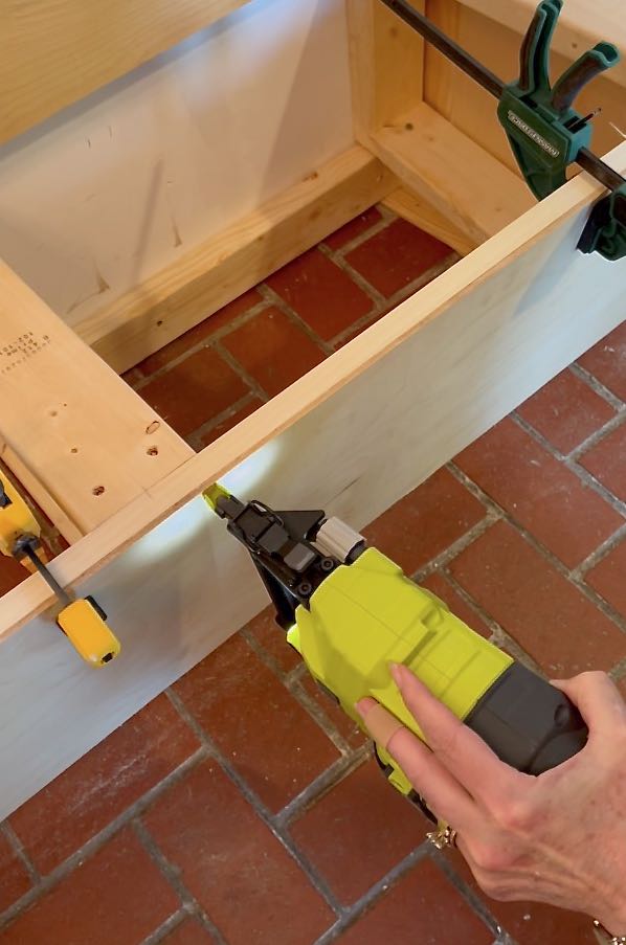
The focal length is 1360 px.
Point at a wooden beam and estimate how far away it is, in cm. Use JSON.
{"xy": [233, 260], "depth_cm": 127.4}
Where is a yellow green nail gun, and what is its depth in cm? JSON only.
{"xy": [402, 630], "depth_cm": 82.0}
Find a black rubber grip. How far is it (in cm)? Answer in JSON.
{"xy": [529, 722], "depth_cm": 79.6}
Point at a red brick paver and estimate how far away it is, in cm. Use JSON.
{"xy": [103, 783], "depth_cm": 108.7}
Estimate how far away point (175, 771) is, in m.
1.09
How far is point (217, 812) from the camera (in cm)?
107.0
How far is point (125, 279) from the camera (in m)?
1.25
